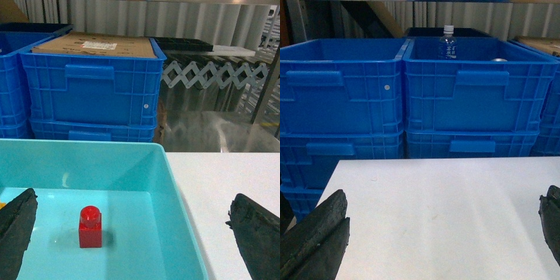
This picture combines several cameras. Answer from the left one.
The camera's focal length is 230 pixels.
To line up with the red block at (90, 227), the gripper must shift left.
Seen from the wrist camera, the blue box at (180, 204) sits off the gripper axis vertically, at 12.0 cm down.
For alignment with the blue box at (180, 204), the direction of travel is right.
